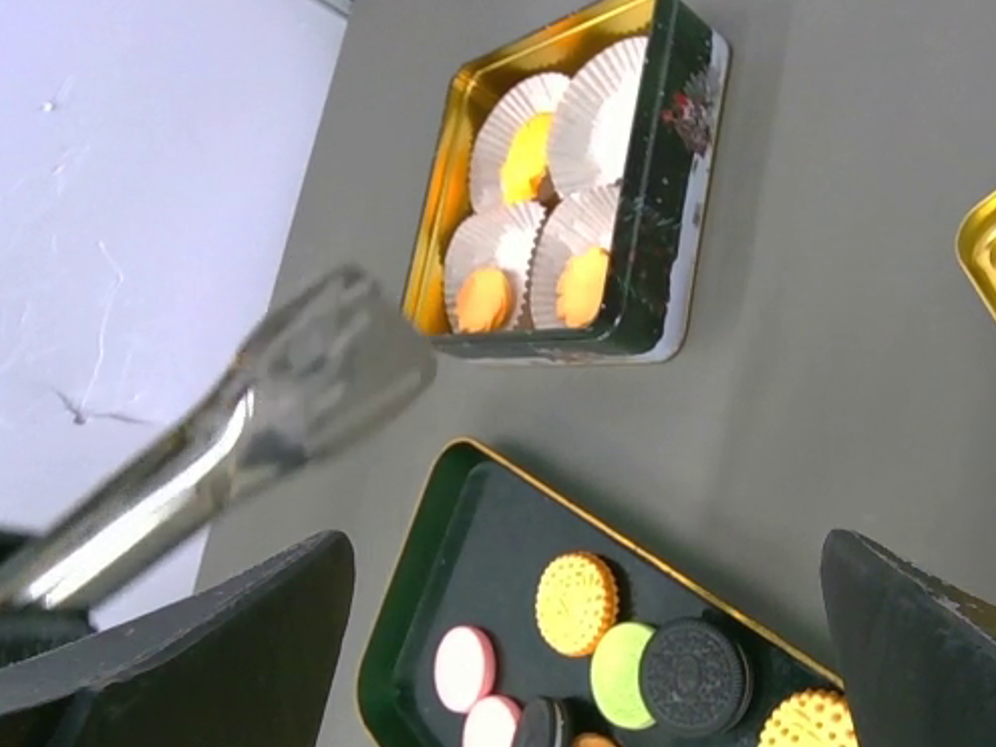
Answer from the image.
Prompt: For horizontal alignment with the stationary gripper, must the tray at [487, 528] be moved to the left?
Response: no

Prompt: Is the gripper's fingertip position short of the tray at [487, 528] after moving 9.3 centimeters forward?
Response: yes

